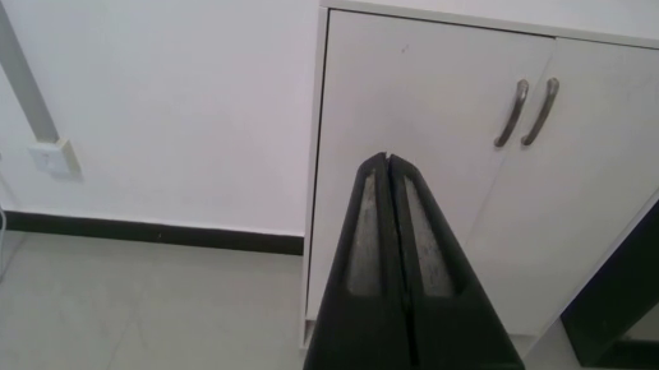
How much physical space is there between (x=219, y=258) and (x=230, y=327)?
0.18m

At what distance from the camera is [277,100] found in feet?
2.59

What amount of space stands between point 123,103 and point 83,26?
147mm

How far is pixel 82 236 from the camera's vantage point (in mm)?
1063

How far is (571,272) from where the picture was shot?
0.68m

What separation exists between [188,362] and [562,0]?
89.9 centimetres

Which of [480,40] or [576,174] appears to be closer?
[480,40]

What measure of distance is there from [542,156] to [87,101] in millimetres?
796

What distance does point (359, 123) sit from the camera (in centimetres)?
48.9

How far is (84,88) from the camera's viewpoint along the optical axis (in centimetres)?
80.0

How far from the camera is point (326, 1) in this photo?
1.288ft

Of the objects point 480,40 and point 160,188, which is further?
point 160,188

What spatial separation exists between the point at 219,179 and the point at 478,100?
0.62 m

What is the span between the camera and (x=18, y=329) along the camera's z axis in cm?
89.8

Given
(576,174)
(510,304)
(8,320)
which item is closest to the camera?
(576,174)

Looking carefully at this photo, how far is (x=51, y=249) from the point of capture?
103.4 centimetres

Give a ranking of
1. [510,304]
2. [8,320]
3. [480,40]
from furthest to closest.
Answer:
[8,320] > [510,304] > [480,40]

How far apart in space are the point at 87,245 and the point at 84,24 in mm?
555

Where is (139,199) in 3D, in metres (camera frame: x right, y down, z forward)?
(-0.431, 0.034, 0.981)

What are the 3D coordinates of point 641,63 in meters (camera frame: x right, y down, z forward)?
(0.341, -0.133, 0.435)

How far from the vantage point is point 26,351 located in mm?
867

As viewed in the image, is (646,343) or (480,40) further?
(646,343)

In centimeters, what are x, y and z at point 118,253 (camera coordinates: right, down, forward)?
(-50.6, 16.5, 103.6)
